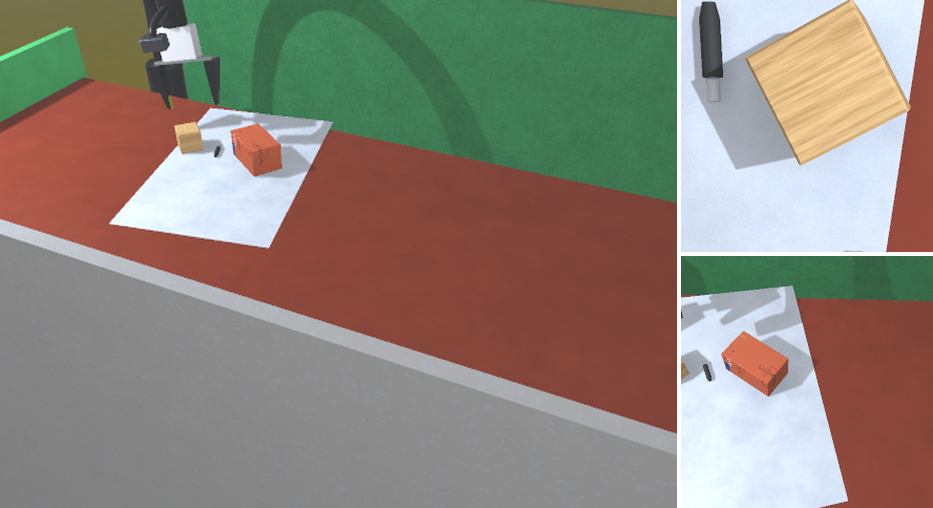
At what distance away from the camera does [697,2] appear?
207 millimetres

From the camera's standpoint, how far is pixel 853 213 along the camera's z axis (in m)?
0.20

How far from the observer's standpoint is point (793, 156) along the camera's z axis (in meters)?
0.20

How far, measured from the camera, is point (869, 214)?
0.19 m

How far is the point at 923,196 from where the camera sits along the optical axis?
0.19m

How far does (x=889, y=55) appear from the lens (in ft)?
0.61

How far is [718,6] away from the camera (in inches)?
8.04

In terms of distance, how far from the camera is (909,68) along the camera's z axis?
18.6 centimetres

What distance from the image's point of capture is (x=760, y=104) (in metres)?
0.20
